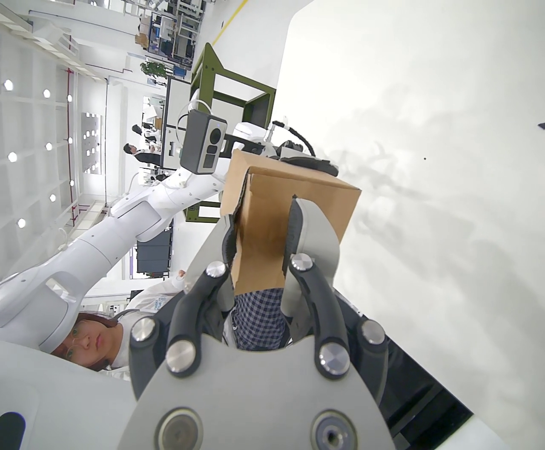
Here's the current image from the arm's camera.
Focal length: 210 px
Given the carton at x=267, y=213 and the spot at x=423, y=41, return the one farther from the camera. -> Farther: the spot at x=423, y=41
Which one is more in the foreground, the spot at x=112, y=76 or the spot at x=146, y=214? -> The nearer one is the spot at x=146, y=214.
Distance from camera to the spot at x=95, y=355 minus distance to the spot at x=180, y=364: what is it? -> Approximately 42.5 centimetres.
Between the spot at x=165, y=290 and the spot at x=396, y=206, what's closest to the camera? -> The spot at x=396, y=206 is the nearer one.
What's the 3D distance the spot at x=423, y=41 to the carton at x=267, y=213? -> Close to 35.6 centimetres.
